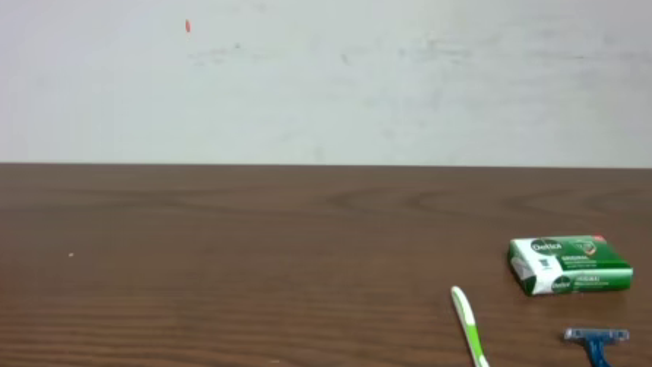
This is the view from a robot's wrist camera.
The photo places the blue razor at a depth of 33.9 centimetres.
The photo places the green-and-white Dettol soap packet at a depth of 38.5 centimetres.
Physically, the green-and-white Dettol soap packet is about 9.3 centimetres in length.
